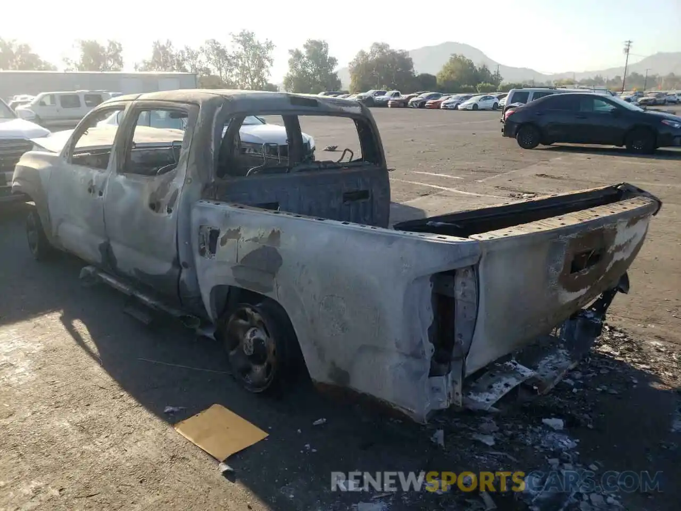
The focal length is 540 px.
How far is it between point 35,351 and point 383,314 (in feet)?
9.74

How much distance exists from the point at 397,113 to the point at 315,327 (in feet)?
128

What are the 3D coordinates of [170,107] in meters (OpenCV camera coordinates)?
(-1.22, -1.06, 3.92)

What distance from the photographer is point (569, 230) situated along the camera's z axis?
2725mm

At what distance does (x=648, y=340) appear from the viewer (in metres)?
4.16

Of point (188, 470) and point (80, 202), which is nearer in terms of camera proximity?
point (188, 470)

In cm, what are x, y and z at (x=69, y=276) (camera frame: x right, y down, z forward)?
(-282, 22, 567)

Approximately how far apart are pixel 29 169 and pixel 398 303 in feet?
16.1

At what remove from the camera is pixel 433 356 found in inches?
97.1

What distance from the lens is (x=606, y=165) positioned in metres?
13.1

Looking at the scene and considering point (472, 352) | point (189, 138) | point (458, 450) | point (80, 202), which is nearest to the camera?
point (472, 352)

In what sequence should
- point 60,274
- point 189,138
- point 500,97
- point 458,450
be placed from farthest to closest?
point 500,97 > point 60,274 > point 189,138 > point 458,450

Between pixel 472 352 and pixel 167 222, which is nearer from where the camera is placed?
pixel 472 352

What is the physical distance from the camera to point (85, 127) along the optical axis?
5.00 metres

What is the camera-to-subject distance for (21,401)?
11.2 feet

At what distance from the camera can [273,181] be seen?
387cm

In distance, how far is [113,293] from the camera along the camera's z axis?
17.1 feet

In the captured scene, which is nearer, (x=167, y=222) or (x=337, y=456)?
(x=337, y=456)

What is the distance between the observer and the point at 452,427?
10.3 feet

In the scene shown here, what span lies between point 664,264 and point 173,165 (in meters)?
5.21

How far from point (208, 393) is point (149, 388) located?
1.33 feet

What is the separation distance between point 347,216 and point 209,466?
2.20m

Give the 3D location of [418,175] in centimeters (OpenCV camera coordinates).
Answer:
(170, -175, 1188)
